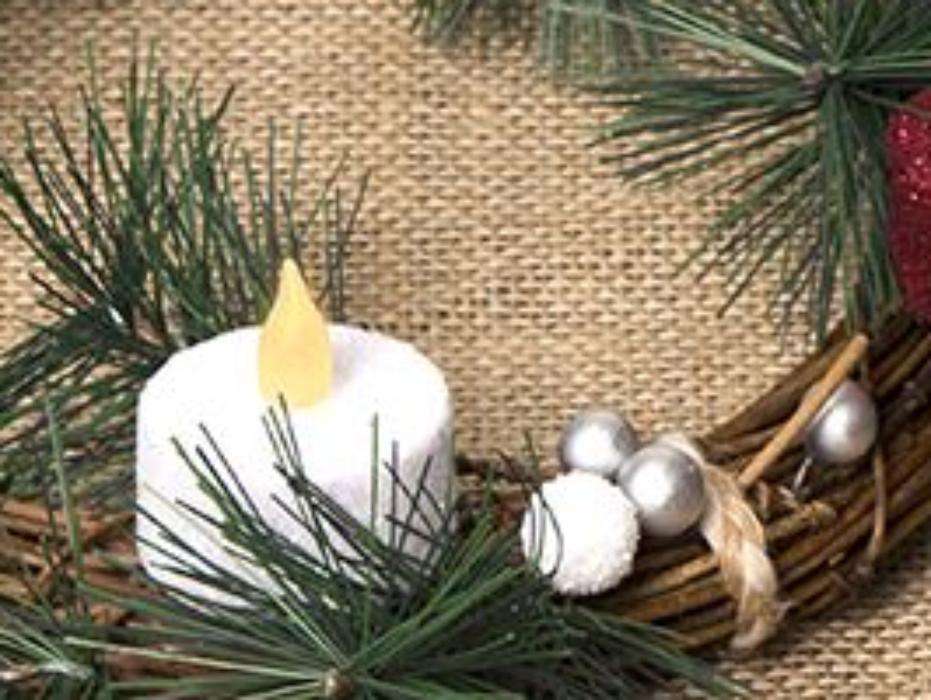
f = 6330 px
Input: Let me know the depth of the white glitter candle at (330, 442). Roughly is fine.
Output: 74 centimeters
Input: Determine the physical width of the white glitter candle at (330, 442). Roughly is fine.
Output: 4 centimeters
